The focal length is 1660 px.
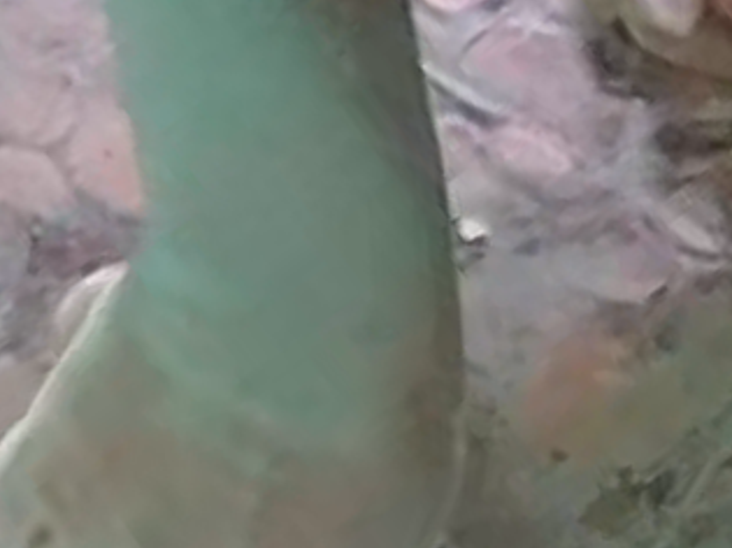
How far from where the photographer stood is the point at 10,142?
592mm

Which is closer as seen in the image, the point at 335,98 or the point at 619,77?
the point at 335,98

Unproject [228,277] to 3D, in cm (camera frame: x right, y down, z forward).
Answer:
(-2.4, 0.1, 29.5)

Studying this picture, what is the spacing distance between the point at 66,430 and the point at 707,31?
319mm

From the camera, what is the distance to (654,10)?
1.912 ft

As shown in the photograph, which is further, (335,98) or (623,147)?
(623,147)

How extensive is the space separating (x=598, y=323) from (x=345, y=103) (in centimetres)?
27.2

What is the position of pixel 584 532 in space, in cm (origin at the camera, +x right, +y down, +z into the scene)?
(6.8, 8.1, 51.2)

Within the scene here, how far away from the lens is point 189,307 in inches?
11.75

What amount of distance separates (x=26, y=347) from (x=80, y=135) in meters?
0.079

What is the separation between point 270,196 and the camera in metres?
0.289

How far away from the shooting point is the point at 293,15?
0.279m

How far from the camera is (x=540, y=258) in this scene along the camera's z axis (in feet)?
1.813

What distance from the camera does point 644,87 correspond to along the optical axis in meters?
0.577

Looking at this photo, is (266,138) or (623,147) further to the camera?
(623,147)

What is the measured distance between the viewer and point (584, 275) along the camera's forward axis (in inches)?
21.60

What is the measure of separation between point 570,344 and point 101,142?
17.8 centimetres

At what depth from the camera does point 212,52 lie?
284mm

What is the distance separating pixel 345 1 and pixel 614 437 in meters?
0.274

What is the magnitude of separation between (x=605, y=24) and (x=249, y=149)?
32.9cm

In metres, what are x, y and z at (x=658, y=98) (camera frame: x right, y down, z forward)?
(0.102, -0.062, 0.574)
